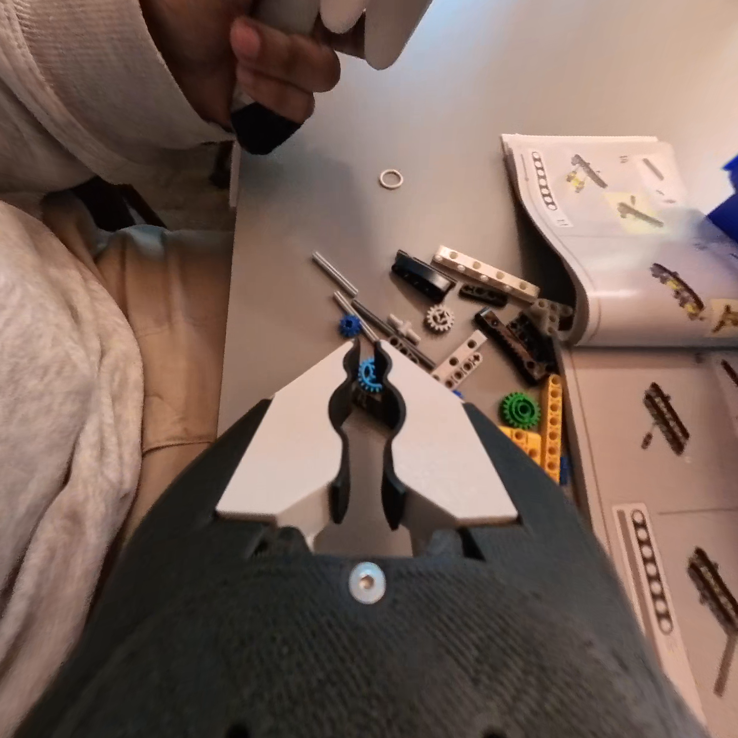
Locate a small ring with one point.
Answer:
(390,178)

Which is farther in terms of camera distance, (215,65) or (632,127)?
(632,127)

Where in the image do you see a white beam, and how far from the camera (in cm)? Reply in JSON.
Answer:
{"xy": [485, 275], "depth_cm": 19.8}

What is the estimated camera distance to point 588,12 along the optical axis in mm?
287

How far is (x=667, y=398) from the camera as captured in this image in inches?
7.13

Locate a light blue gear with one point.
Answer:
(369, 376)

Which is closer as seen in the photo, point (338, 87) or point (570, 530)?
point (570, 530)

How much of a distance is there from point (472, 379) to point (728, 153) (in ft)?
0.956

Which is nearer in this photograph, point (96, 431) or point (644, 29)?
point (96, 431)

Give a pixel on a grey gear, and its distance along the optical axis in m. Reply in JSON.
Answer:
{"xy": [439, 318], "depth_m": 0.188}

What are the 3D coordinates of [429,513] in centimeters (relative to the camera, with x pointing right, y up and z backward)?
(1.3, -3.1, -6.7)

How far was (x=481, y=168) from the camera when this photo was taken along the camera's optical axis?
231 mm

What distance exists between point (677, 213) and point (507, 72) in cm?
17.7

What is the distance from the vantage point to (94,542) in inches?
5.85

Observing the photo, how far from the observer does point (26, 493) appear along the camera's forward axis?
132mm

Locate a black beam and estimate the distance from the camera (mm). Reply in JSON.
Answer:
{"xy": [421, 275], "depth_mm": 187}

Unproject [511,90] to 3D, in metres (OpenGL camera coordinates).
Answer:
(0.117, 0.229, -0.255)

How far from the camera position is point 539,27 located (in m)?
0.277

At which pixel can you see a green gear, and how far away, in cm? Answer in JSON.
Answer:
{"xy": [519, 408], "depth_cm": 17.9}

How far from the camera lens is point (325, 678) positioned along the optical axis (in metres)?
0.041

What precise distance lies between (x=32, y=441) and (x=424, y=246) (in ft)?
0.752

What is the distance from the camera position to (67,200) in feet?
0.785

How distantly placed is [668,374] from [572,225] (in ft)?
0.358
